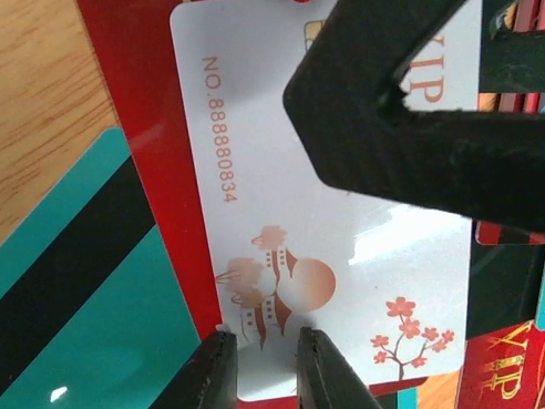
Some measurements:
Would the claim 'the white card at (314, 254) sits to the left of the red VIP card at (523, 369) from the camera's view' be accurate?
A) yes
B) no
A
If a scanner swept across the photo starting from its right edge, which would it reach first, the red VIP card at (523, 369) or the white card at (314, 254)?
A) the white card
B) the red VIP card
B
